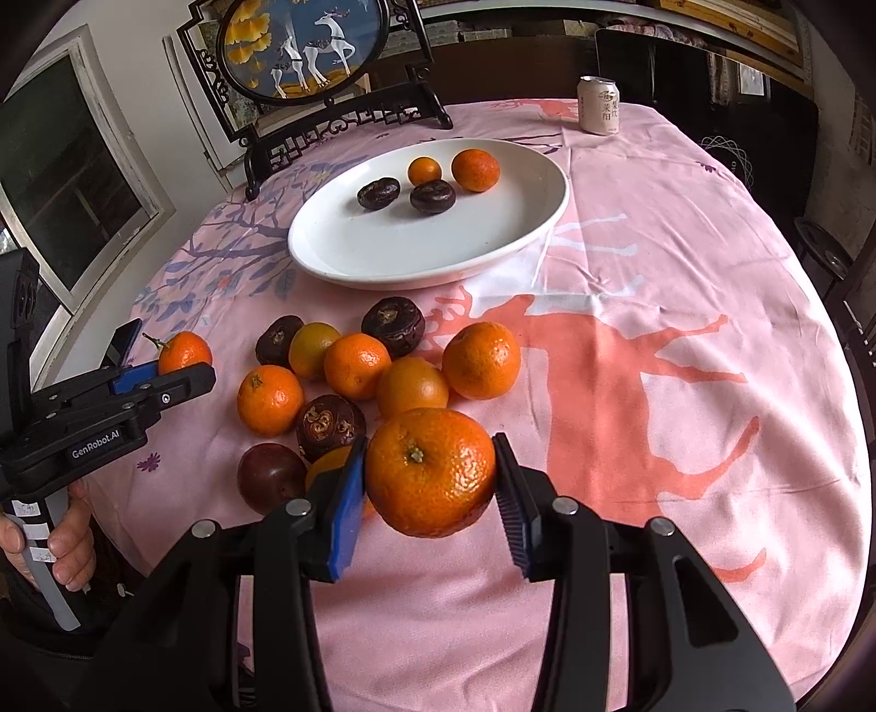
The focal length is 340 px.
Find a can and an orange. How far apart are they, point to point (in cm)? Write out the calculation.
Can: at (597, 95), depth ≈ 32.0 cm
Orange: at (430, 460), depth ≈ 9.5 cm
Gap in the image plane ≈ 45.8 cm
Depth gap = 32.0 − 9.5 = 22.5 cm
Total distance = √(gap in the image plane² + depth gap²) = √(45.8² + 22.5²) = 51.0 cm
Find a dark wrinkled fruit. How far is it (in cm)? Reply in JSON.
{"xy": [393, 320], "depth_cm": 20.2}
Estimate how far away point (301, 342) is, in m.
0.193
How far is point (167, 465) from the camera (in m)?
0.193
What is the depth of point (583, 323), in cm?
18.9
